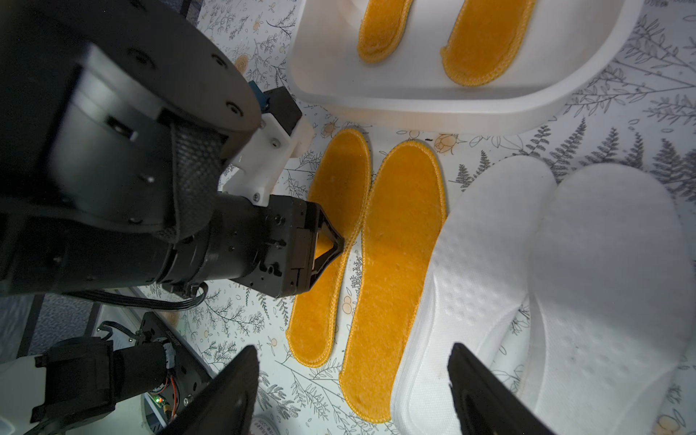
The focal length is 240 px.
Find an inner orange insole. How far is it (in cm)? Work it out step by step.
Position in the image: (484, 42)
Opposite edges: (455, 22), (517, 52)
Span in the image = sqrt((517 - 455)^2 + (52 - 22)^2) = 69 px
Physical span: about 6.3 cm
Depth = focal length * physical span / span in the image = 240 * 6.3 / 69 = 21.9 cm
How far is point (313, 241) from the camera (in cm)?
18.2
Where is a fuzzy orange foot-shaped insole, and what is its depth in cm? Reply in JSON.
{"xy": [407, 213], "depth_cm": 22.7}
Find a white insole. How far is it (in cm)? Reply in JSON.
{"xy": [475, 289], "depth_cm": 19.0}
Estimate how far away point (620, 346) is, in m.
0.146
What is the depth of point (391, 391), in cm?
21.2
